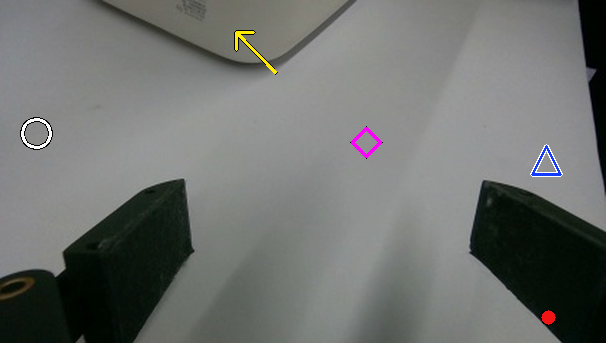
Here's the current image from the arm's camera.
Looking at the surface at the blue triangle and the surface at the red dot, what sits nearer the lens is the surface at the red dot.
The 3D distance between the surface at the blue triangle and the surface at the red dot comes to 5.5 in.
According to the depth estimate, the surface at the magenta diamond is 6.6 in from the camera.
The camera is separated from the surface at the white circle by 5.8 in.
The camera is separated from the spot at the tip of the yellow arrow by 6.6 in.
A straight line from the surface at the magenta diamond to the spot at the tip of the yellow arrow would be 3.7 in long.
